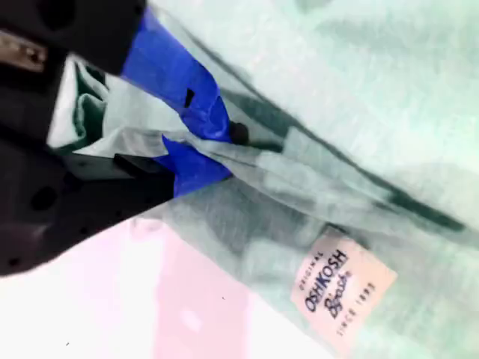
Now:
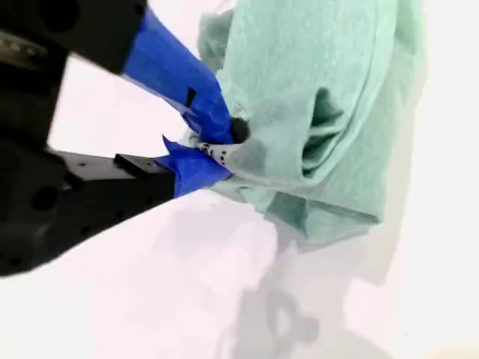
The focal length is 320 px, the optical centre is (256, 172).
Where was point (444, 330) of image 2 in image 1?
[262, 311]
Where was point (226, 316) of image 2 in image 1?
[90, 274]
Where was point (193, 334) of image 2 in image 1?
[65, 286]
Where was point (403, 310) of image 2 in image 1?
[232, 288]
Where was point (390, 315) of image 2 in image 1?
[222, 291]
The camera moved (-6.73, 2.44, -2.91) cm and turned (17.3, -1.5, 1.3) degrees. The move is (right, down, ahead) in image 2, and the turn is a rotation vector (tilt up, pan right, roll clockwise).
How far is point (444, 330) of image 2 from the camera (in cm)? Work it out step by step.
Same point in image 1: (262, 311)
Lens distortion: too large to triangulate
Estimated depth ~ 13.2 cm
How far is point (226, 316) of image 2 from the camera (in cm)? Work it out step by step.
Same point in image 1: (90, 274)
Lens distortion: too large to triangulate
Estimated depth ~ 18.5 cm
